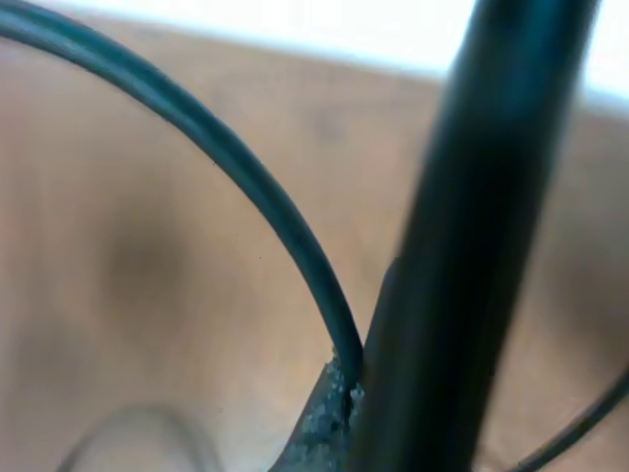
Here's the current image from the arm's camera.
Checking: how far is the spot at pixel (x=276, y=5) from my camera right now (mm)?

439 mm.

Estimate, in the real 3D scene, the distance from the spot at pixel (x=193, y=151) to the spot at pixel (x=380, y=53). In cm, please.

Around 20.3 cm, point to point.

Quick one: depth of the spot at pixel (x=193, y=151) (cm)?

That's 47.5 cm.

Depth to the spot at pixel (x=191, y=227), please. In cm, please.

I'd estimate 43.4 cm.

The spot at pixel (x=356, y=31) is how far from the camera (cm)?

Close to 42.8 cm.

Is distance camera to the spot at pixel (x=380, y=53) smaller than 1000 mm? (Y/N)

Y

